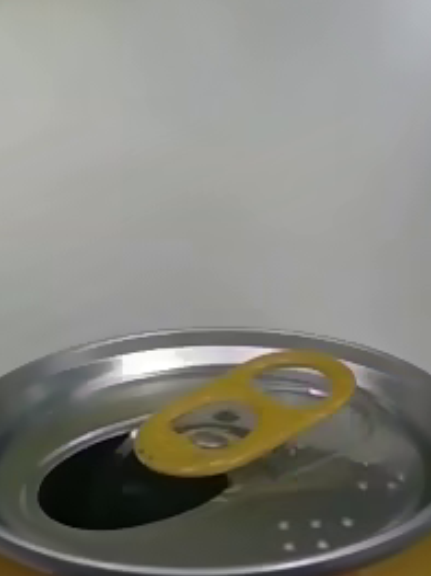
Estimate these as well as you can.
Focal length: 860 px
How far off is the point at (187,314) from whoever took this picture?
The camera sees the point at (187,314) at a depth of 418 mm.
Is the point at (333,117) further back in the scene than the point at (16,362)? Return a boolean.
True
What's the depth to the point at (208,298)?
The point at (208,298) lies at roughly 422 mm from the camera.
